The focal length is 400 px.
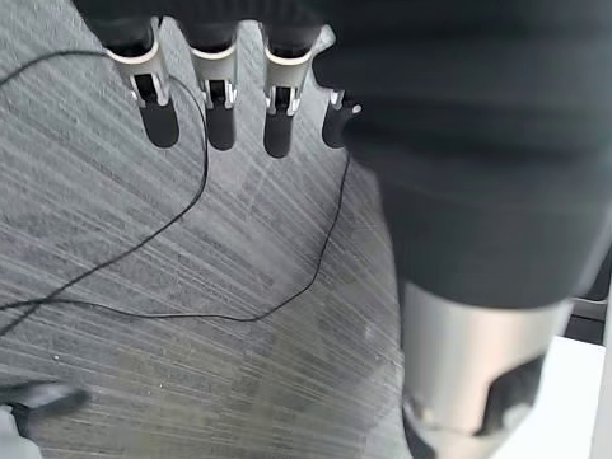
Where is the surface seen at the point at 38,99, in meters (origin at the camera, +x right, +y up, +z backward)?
(-0.418, 0.203, -0.593)

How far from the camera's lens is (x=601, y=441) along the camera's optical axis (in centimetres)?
77.1

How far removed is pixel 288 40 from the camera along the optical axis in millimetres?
107

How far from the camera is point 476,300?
5.5 cm

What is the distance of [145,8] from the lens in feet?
0.262

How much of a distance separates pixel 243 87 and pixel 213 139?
82.9cm

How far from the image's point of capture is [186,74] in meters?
0.800

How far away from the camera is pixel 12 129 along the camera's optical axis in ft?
1.870

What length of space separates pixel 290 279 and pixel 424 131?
1.122 meters

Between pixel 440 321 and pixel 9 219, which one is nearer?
pixel 440 321

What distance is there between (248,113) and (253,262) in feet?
1.233

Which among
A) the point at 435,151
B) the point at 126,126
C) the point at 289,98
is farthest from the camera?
the point at 126,126

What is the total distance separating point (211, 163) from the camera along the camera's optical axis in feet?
2.894

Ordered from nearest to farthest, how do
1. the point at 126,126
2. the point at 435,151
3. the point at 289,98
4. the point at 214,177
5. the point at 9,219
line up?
the point at 435,151, the point at 289,98, the point at 9,219, the point at 126,126, the point at 214,177

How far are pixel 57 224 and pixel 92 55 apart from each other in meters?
0.292

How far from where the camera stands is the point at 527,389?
59 millimetres

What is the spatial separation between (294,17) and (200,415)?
1.012 meters

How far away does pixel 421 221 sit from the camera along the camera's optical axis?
0.187 ft

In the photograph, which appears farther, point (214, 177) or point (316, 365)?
point (316, 365)

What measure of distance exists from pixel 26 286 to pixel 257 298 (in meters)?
0.552

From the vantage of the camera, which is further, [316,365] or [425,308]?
[316,365]

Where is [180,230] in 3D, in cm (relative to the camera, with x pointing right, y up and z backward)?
(-27.2, -0.2, -83.5)

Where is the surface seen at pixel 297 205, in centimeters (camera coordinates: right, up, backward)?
(-2.9, 7.1, -115.2)
